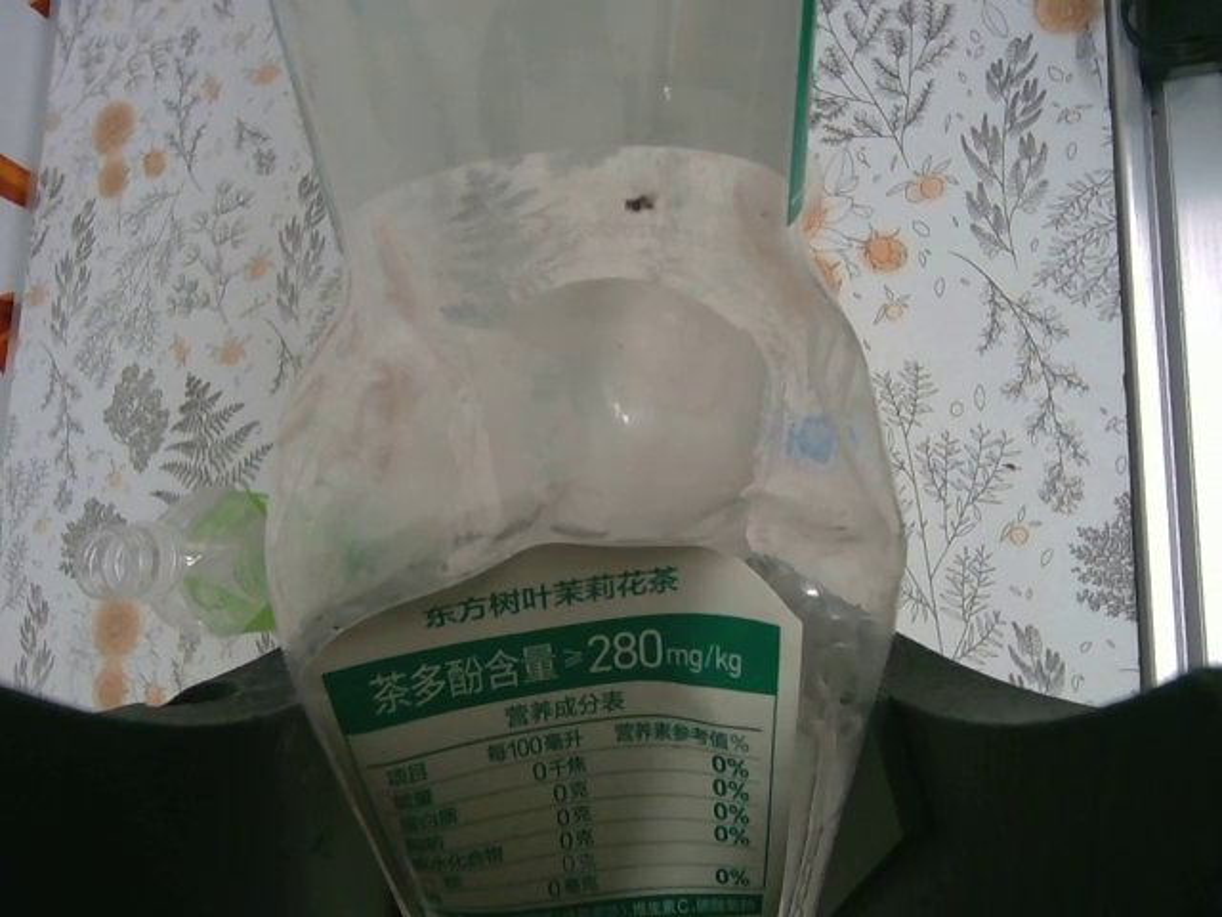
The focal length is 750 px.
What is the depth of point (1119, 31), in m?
0.345
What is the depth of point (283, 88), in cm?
49.8
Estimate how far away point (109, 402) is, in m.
0.514
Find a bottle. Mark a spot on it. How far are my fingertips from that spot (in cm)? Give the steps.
Where the fingertips would meet: pixel (610, 554), depth ~ 14.9 cm
Bottle: pixel (193, 564), depth ~ 30.6 cm
Ahead = object depth - fingertip depth = 30.6 - 14.9 = 15.7 cm
Right of the fingertips ~ -17.0 cm
Down from the fingertips ~ 2.4 cm
Distance = sqrt(ahead**2 + right**2 + down**2) = sqrt(15.7**2 + (-17.0)**2 + 2.4**2) = 23.3 cm
